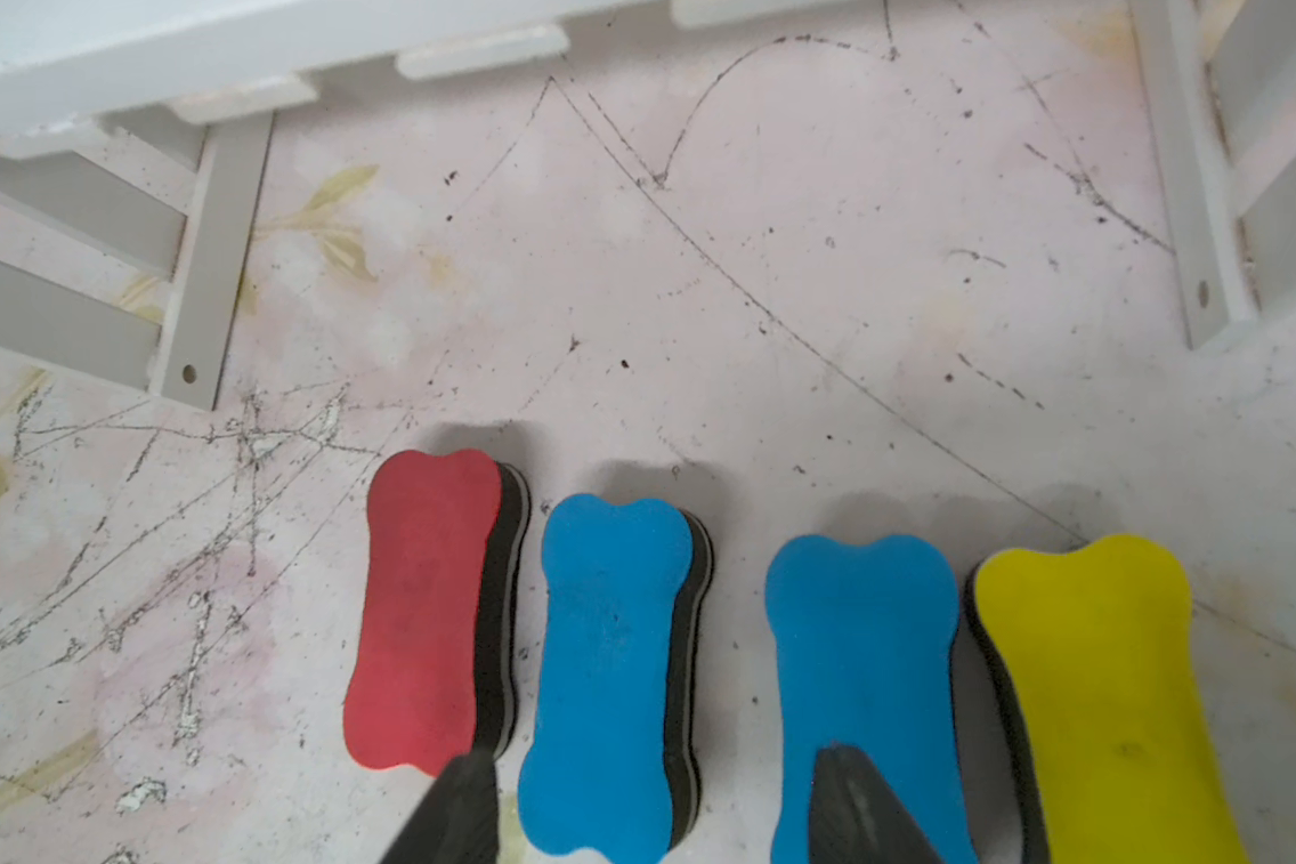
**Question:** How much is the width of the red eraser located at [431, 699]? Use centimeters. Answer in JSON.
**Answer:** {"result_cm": 3.7}

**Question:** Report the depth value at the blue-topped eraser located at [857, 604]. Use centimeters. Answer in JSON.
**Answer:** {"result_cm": 15.9}

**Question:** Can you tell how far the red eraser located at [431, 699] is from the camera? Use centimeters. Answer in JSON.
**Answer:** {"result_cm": 18.2}

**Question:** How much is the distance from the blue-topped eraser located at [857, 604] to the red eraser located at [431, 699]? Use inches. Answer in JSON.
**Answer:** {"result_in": 4.0}

